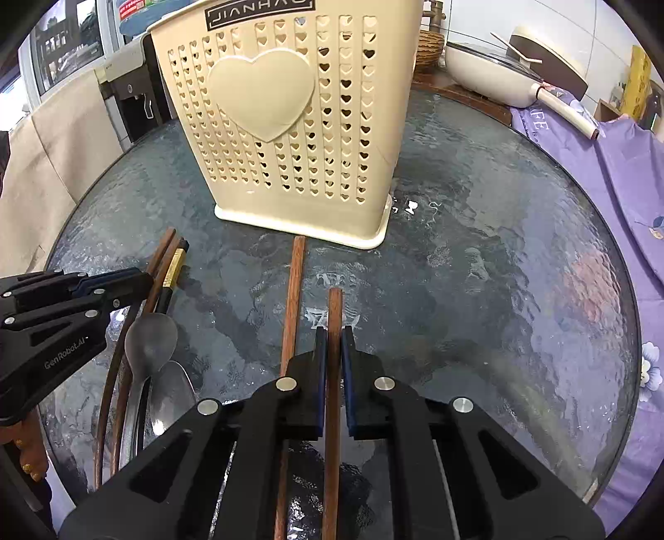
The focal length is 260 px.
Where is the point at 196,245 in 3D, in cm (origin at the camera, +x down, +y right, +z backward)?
(-1.7, -10.2, -17.4)

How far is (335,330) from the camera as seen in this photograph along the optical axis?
0.126m

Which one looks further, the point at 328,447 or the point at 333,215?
the point at 333,215

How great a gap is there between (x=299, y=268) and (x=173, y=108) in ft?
2.753

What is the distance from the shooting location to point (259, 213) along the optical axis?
0.570 ft

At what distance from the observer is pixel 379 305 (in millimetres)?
145

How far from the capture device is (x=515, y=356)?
0.121 metres

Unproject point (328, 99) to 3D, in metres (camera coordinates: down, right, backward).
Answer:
(-0.073, -0.001, -0.093)

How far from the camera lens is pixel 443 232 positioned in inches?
7.03

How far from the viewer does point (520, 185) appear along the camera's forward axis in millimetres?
226

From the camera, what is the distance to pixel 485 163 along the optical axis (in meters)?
0.247

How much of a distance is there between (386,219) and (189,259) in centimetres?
14.6

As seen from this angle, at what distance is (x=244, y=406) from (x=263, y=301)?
85 mm

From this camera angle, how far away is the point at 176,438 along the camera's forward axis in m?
0.047

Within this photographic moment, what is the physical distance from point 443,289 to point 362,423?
4.41 inches

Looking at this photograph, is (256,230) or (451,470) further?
(256,230)

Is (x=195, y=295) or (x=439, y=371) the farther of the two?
(x=195, y=295)
